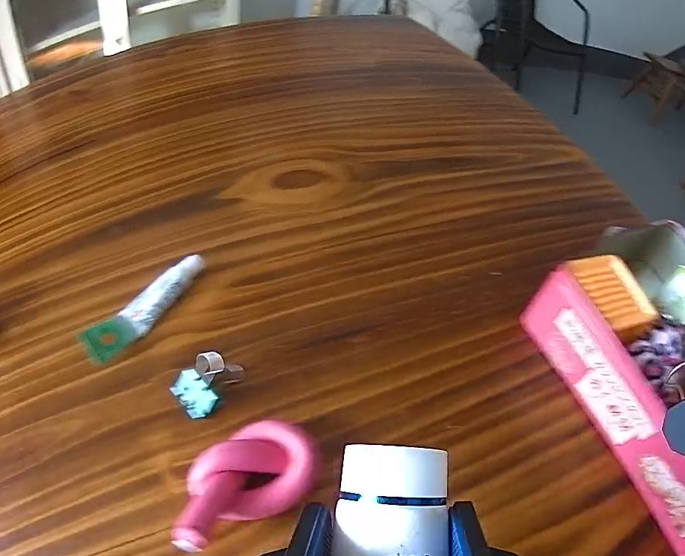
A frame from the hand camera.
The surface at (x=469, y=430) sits 239 mm from the camera.
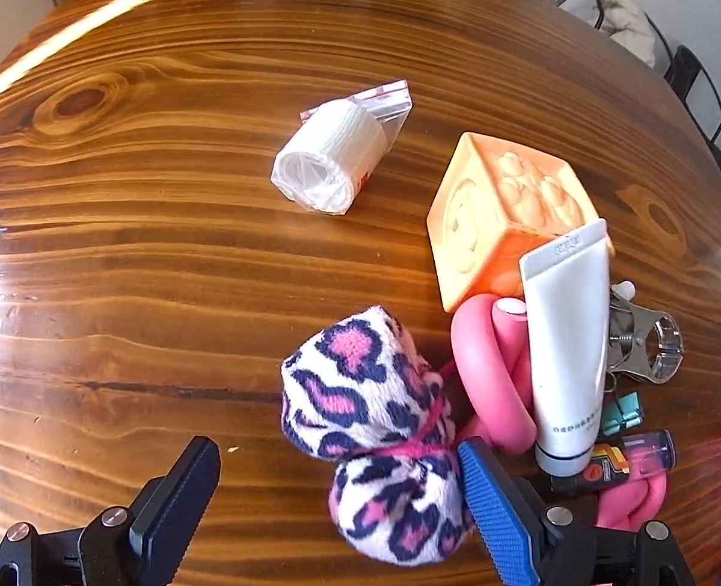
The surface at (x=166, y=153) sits 165 mm from the camera.
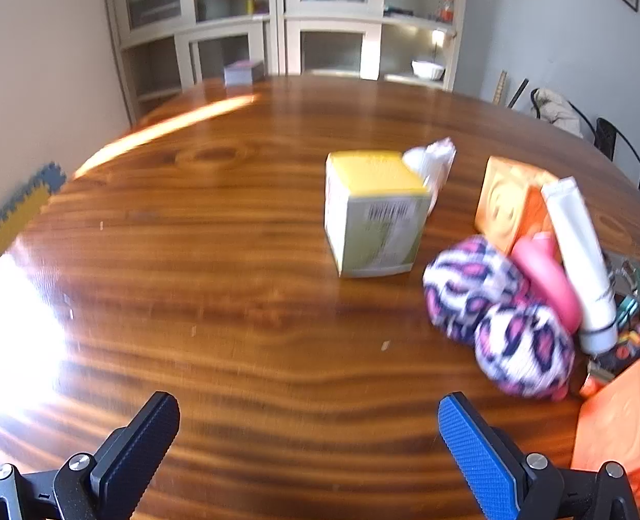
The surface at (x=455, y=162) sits 293 mm from the camera.
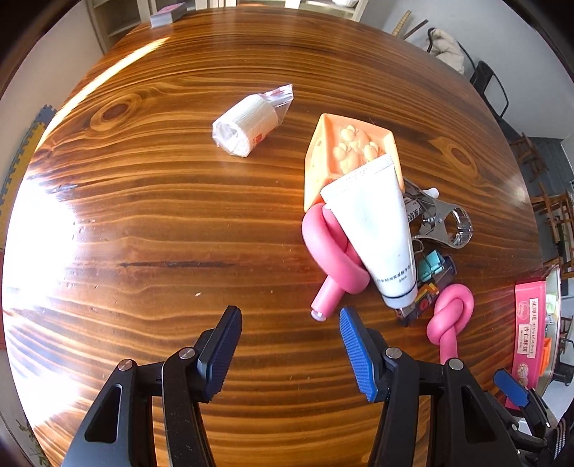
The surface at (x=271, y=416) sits 129 mm from the camera.
